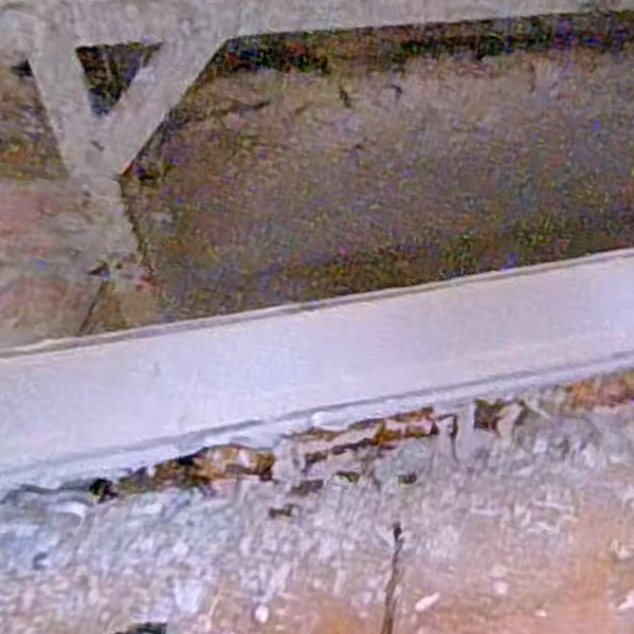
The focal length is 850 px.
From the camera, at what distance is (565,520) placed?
2.121ft

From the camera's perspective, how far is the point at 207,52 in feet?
4.532

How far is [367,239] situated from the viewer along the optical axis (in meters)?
2.453

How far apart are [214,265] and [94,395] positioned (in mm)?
1414

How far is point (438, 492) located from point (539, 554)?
0.088 m

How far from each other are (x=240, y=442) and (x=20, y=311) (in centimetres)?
144.7

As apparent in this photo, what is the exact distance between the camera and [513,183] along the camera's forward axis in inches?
92.51

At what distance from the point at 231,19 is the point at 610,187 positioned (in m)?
1.351

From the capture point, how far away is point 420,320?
0.719 m

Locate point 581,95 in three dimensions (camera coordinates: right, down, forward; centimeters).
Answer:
(73.5, -61.4, 222.0)

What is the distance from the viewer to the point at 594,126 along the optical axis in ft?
7.361

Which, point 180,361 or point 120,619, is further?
point 180,361

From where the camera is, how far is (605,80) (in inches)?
86.65

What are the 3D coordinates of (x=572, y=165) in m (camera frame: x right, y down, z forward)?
(0.725, -0.428, 2.298)

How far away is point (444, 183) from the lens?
2.389 m

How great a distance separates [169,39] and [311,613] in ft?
3.322

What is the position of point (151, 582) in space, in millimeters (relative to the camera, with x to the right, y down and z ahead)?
(-109, 180, 653)

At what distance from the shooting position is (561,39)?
2.170 meters

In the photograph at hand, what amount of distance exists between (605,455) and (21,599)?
43.6cm
